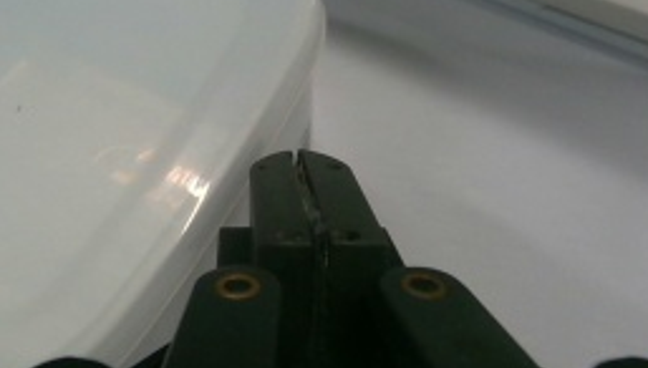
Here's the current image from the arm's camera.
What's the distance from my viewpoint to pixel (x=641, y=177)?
6.4 inches
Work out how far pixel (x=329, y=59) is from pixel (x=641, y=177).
3.8 inches
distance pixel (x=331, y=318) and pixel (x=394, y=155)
3.8 inches
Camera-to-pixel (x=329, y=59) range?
7.3 inches
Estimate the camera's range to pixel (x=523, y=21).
7.5 inches
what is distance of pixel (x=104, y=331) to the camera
5.3 inches
